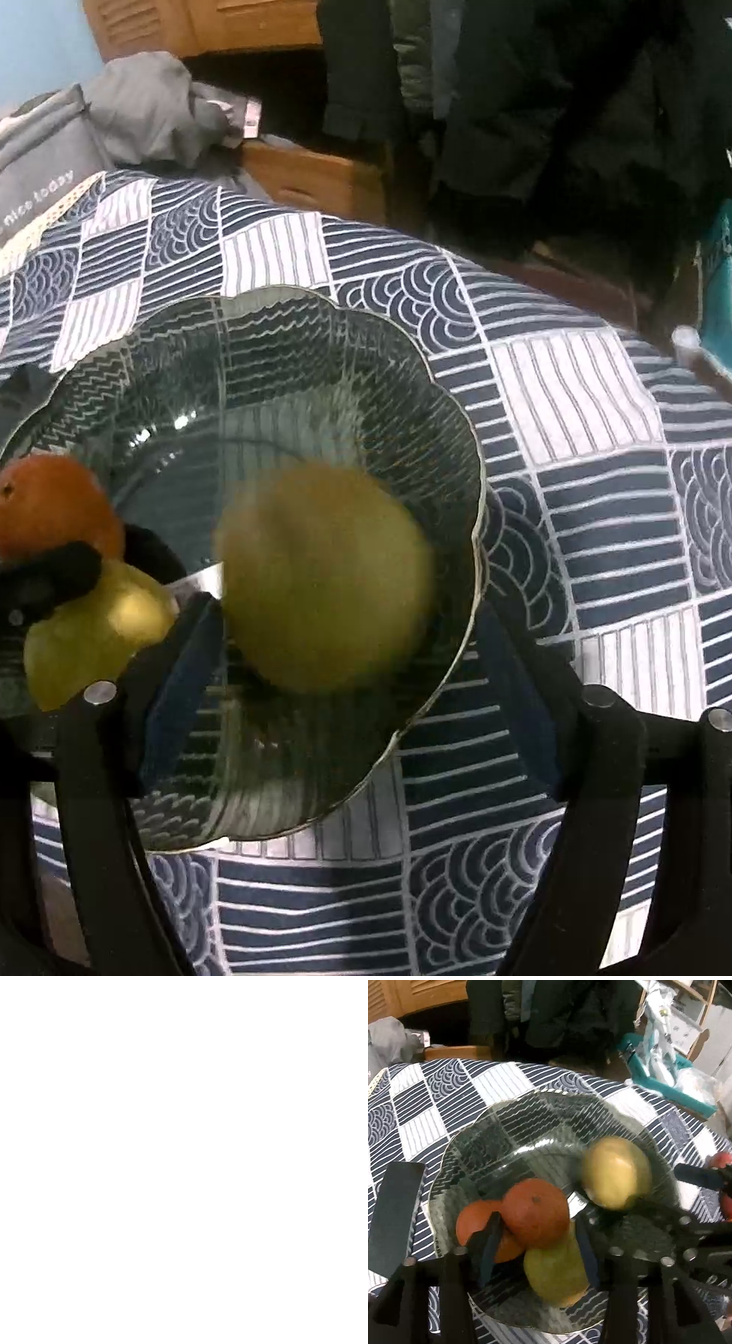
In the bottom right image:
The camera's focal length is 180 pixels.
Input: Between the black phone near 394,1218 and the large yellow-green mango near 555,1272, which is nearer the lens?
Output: large yellow-green mango
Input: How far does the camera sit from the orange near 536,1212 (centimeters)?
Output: 9.5
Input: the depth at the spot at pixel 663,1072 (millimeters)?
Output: 414
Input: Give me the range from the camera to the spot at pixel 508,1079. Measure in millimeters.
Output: 259
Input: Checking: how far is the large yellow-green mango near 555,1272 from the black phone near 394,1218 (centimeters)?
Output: 19.9
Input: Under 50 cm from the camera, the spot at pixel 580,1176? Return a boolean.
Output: True
